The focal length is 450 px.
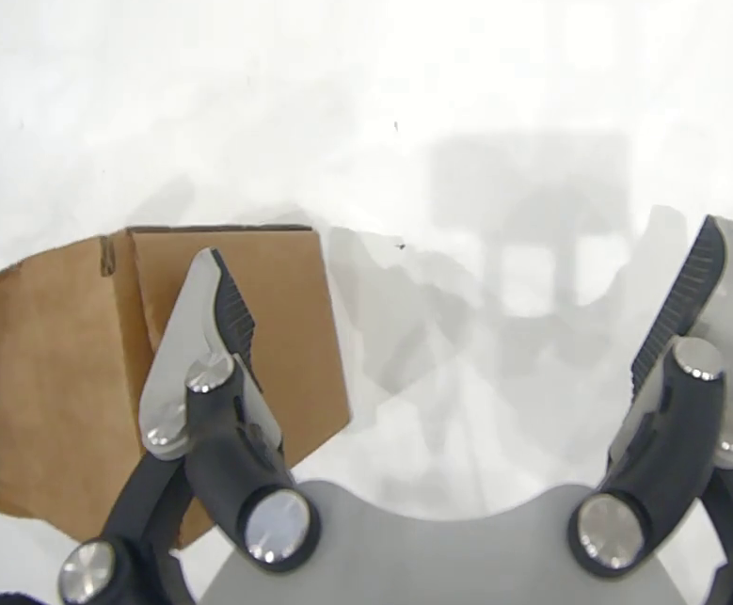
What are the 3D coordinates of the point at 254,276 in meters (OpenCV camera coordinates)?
(-0.033, -0.008, 0.151)

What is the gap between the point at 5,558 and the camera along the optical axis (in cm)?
33.2

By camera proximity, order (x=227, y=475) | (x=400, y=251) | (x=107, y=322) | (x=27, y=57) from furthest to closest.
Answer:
(x=27, y=57) → (x=400, y=251) → (x=107, y=322) → (x=227, y=475)

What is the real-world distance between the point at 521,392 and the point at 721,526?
0.083 metres

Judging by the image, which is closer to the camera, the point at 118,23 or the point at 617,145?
the point at 617,145

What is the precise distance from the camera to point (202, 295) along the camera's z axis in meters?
0.105

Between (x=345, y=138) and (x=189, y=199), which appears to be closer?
(x=345, y=138)

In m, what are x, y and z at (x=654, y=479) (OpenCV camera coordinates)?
(0.043, 0.027, 0.067)

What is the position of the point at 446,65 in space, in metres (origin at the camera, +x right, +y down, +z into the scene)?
(0.031, -0.088, 0.158)

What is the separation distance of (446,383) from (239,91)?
0.155 metres

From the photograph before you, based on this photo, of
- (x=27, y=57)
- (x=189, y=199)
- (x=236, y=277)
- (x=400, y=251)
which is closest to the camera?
(x=236, y=277)

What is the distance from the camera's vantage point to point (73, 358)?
5.10 inches

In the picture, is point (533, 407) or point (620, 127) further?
point (533, 407)

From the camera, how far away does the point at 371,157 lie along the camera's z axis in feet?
0.579

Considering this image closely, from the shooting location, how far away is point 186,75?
8.48 inches

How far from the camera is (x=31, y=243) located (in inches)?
11.08

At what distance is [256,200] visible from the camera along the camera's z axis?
0.205m

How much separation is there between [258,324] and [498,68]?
0.396ft

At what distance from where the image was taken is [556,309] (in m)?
0.152

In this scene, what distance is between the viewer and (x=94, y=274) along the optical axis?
0.120 metres

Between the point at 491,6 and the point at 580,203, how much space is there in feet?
0.263

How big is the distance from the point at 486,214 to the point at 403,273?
3.9 centimetres

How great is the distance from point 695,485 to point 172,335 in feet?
0.317
